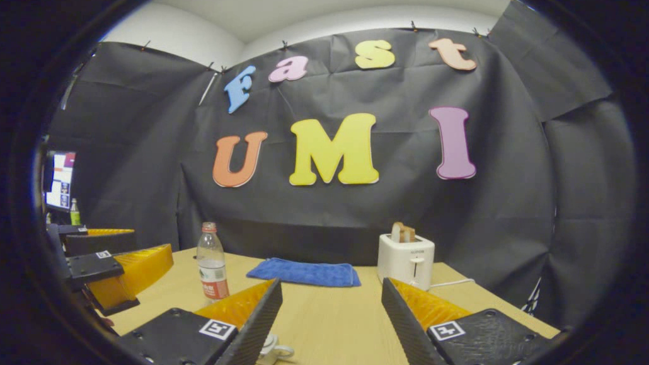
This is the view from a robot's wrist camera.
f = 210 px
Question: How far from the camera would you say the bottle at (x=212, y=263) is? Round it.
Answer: About 34 centimetres.

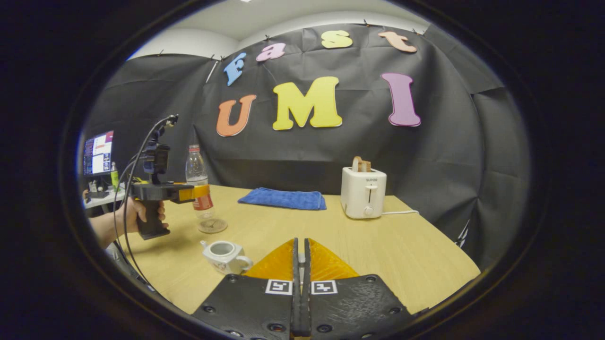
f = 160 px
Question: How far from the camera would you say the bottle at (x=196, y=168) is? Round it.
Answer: About 30 centimetres.

